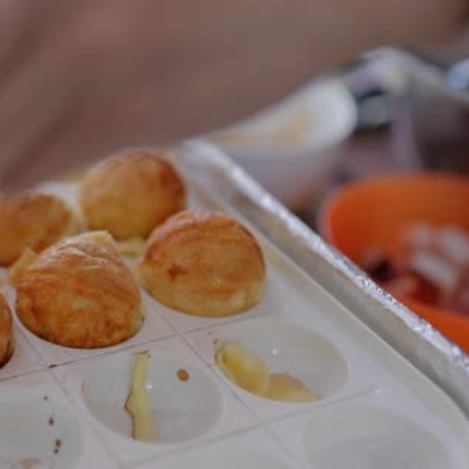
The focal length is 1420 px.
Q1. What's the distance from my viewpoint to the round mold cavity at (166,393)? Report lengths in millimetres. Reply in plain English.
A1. The round mold cavity at (166,393) sits 425 millimetres from the camera.

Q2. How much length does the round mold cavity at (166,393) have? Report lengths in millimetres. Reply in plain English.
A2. End to end, the round mold cavity at (166,393) spans about 42 millimetres.

